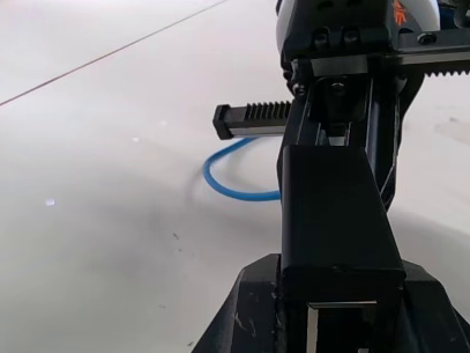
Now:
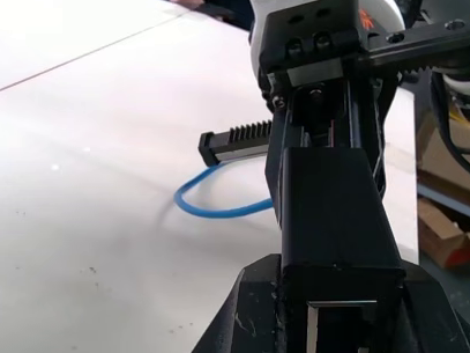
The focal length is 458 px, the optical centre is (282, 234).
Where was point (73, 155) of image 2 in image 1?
[149, 129]
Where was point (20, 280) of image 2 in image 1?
[108, 244]
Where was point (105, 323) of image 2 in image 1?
[185, 286]
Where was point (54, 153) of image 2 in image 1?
[132, 126]
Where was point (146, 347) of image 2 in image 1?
hidden
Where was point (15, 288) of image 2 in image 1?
[104, 251]
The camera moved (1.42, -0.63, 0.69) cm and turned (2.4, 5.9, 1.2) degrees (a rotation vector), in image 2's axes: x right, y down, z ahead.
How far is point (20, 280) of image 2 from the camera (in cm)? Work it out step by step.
Same point in image 1: (108, 244)
Lens distortion: small
With the camera's turn undone = (108, 244) rotated by (-2.4, -5.9, -1.2) degrees = (52, 268)
Parallax in x = 52 − 20 = 32 px
Pixels from centre = 52 − 282 = -230 px
Depth = (focal length × move right − pixels from centre × move ahead) / parallax = (458 × 1.42 − (-230) × 0.69) / 32 = (650.36 − (-158.7)) / 32 = 809.06 / 32 = 25.3 cm
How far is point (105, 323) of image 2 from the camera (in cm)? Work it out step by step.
Same point in image 1: (185, 286)
Lens distortion: small
With the camera's turn undone = (185, 286) rotated by (-2.4, -5.9, -1.2) degrees = (135, 310)
Parallax in x = 135 − 105 = 30 px
Pixels from centre = 135 − 282 = -147 px
Depth = (focal length × move right − pixels from centre × move ahead) / parallax = (458 × 1.42 − (-147) × 0.69) / 30 = (650.36 − (-101.43)) / 30 = 751.79 / 30 = 25.1 cm
